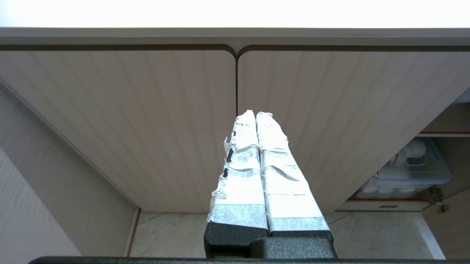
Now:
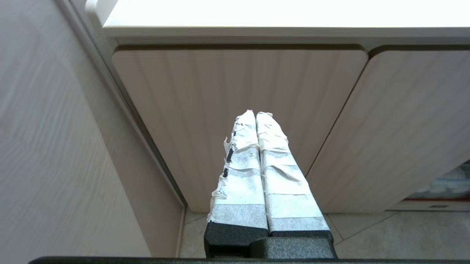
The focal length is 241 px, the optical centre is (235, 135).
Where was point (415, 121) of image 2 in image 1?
[317, 121]
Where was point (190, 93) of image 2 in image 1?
[80, 94]
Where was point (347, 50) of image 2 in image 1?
[210, 50]
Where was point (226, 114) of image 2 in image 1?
[126, 114]
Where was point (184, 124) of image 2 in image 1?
[91, 124]
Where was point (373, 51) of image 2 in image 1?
[241, 51]
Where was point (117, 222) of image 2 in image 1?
[19, 222]
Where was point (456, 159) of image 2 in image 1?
[377, 160]
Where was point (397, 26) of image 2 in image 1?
[248, 27]
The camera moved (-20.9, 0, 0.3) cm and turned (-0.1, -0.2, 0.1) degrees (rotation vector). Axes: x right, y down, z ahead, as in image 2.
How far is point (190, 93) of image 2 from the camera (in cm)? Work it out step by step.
Same point in image 1: (80, 94)
Lens distortion: small
Without the rotation = (80, 94) rotated by (0.1, 0.2, -0.1) degrees = (81, 94)
Shift in x = 81 - 190 = -109 px
Pixels from centre = 81 - 235 = -154 px
Depth = (focal length * move right - pixels from centre * move ahead) / shift = (241 * (-20.9) - (-154) * 0.3) / (-109) = (-5036.9 - (-46.2)) / (-109) = -4990.7 / (-109) = 45.8 cm
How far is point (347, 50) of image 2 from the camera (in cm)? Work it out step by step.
Same point in image 1: (210, 50)
Lens distortion: small
Without the rotation = (210, 50) rotated by (0.1, 0.2, -0.1) degrees = (211, 50)
Shift in x = 211 - 347 = -136 px
Pixels from centre = 211 - 235 = -24 px
Depth = (focal length * move right - pixels from centre * move ahead) / shift = (241 * (-20.9) - (-24) * 0.3) / (-136) = (-5036.9 - (-7.2)) / (-136) = -5029.7 / (-136) = 37.0 cm
